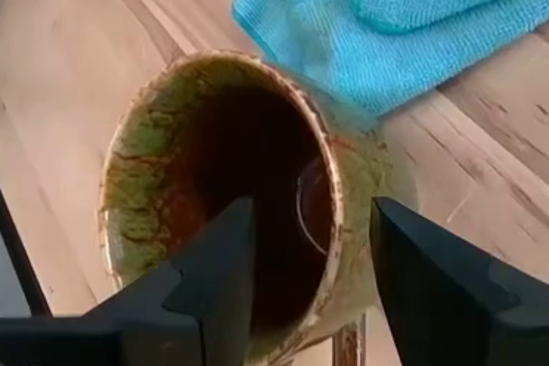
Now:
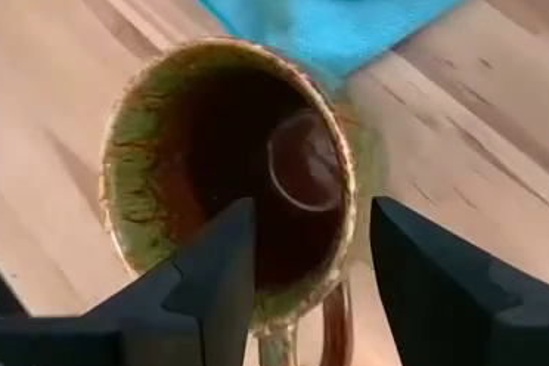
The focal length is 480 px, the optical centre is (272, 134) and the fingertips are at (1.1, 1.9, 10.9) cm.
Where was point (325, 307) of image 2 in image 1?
[334, 352]
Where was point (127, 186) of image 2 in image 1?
[129, 202]
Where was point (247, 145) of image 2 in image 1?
[273, 180]
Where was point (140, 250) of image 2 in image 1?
[132, 268]
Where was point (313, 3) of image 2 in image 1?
[355, 37]
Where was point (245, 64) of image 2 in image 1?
[251, 81]
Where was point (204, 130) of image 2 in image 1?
[222, 156]
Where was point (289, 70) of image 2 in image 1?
[286, 86]
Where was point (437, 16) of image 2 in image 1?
[488, 56]
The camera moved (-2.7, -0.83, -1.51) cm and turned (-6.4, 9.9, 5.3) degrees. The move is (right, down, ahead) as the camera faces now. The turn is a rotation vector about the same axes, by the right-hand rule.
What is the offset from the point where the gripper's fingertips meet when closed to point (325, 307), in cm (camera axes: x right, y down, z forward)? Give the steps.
Same point in image 1: (334, 352)
Lens distortion: small
Corrected for the turn = (334, 352) rotated by (6.4, -9.9, -5.3) degrees = (266, 286)
Shift in x = 266 − 325 = -59 px
Pixels from centre = 266 − 272 = -6 px
Depth = (focal length × move right − pixels from centre × move ahead) ÷ shift = (480 × (-2.7) − (-6) × (-1.51)) ÷ (-59) = (-1296 − 9.06) ÷ (-59) = -1305.06 ÷ (-59) = 22.1 cm
Right of the camera = (x − centre x) × depth ÷ focal length = (325 − 272) × 22.1 ÷ 480 = 2.4 cm
Down from the camera = (y − centre y) × depth ÷ focal length = (307 − 134) × 22.1 ÷ 480 = 8.0 cm
Offset = (right, down, depth) − fingertips = (2.4, 8.0, 22.1) − (1.1, 1.9, 10.9) = (1.3, 6.1, 11.2) cm
Is that point where the fingertips would close? no
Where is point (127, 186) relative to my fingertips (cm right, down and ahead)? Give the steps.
Same point in image 1: (129, 202)
Lens distortion: small
Corrected for the turn = (129, 202) rotated by (6.4, -9.9, -5.3) degrees = (40, 168)
Shift in x = 40 − 127 = -87 px
Pixels from centre = 40 − 272 = -232 px
Depth = (focal length × move right − pixels from centre × move ahead) ÷ shift = (480 × (-2.7) − (-232) × (-1.51)) ÷ (-87) = (-1296 − 350.32) ÷ (-87) = -1646.32 ÷ (-87) = 18.9 cm
Right of the camera = (x − centre x) × depth ÷ focal length = (127 − 272) × 18.9 ÷ 480 = -5.7 cm
Down from the camera = (y − centre y) × depth ÷ focal length = (186 − 134) × 18.9 ÷ 480 = 2.0 cm
Offset = (right, down, depth) − fingertips = (-5.7, 2.0, 18.9) − (1.1, 1.9, 10.9) = (-6.8, 0.1, 8.0) cm
Is that point where the fingertips would close? no
